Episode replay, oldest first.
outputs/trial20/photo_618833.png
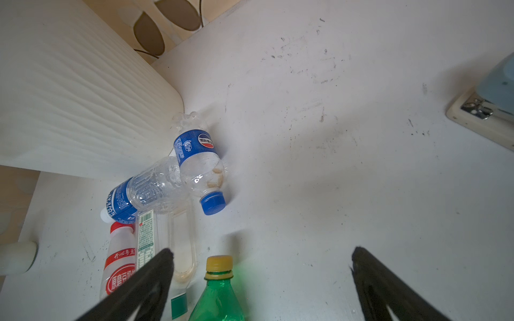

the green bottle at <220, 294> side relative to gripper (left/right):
left
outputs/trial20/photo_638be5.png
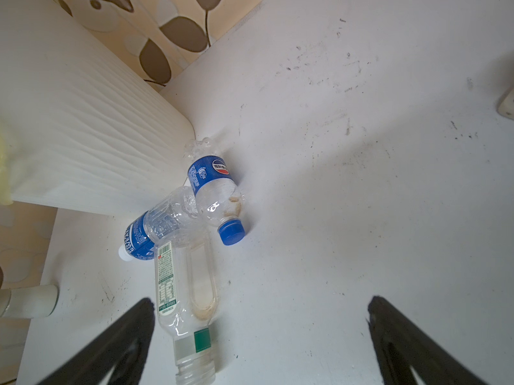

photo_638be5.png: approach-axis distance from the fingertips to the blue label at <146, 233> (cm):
18.9
